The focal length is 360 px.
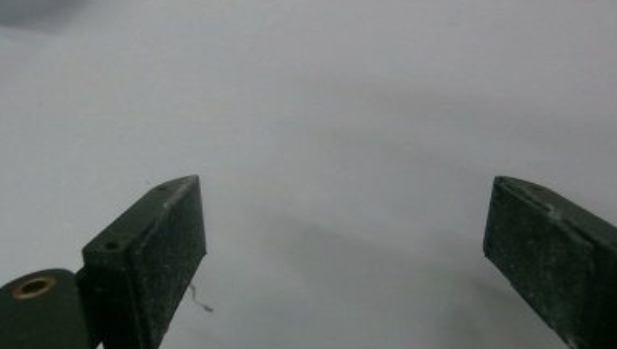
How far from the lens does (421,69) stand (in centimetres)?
14.8

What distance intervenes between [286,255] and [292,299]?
15 mm

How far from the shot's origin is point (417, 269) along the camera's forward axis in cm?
11.0

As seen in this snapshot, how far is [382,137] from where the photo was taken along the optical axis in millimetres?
136

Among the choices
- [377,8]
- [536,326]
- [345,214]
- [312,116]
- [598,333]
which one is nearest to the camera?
[598,333]

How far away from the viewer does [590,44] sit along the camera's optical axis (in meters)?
0.14

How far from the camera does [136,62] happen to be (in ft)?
0.61

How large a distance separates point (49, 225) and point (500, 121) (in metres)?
0.18

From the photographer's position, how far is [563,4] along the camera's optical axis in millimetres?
150

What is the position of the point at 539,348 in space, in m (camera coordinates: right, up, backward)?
(0.063, -0.048, -0.095)

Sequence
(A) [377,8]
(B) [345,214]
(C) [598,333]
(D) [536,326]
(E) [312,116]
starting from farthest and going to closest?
(A) [377,8], (E) [312,116], (B) [345,214], (D) [536,326], (C) [598,333]

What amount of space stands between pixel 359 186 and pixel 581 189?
72mm

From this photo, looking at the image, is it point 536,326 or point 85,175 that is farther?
point 85,175

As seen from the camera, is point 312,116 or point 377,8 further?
point 377,8

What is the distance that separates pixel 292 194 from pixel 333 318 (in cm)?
4.5

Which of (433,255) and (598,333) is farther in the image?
(433,255)

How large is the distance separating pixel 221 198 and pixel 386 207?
0.202 feet

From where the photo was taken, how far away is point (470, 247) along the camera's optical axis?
11.1 centimetres

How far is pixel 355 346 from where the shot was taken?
0.10 metres

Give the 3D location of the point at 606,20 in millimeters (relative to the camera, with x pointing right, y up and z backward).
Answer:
(122, 63, -142)

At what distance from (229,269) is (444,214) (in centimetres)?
7.5

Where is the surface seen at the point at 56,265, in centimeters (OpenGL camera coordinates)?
(-9.5, -3.4, -13.5)

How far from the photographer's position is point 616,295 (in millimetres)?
60
